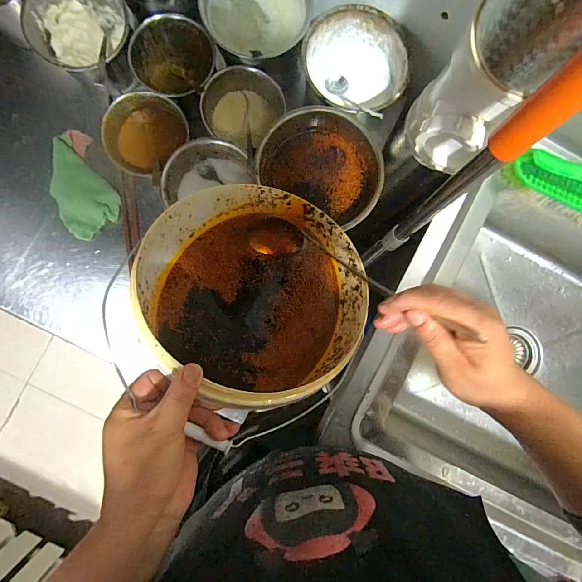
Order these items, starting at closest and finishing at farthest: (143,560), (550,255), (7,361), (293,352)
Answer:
(143,560)
(293,352)
(550,255)
(7,361)

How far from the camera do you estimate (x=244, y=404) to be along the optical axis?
31.8 cm

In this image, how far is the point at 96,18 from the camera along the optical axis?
0.539m

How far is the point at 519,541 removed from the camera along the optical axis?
494mm

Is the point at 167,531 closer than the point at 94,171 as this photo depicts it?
Yes

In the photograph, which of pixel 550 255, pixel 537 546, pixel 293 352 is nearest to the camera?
pixel 293 352

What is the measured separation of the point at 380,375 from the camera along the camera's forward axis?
0.498 meters

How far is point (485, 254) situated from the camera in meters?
0.668

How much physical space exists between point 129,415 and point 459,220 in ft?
1.555

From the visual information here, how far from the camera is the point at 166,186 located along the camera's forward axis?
50.4 centimetres

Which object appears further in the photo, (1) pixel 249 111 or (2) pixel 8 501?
(2) pixel 8 501

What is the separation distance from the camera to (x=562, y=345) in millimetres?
675

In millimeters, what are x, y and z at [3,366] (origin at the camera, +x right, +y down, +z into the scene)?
(-1035, 270, 1360)

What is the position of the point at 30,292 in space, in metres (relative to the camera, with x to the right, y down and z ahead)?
(-0.413, 0.000, 0.590)

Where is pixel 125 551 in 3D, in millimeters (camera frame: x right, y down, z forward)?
(-115, 183, 263)

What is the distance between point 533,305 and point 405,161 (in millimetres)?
406

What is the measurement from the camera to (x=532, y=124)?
23.9 cm

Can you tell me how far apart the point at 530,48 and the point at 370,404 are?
17.21 inches

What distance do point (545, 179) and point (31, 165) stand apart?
78.2 cm

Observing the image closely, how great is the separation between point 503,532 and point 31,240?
0.845 metres

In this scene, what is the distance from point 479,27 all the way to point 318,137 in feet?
0.828

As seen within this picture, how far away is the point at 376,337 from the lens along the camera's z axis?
49.2 cm
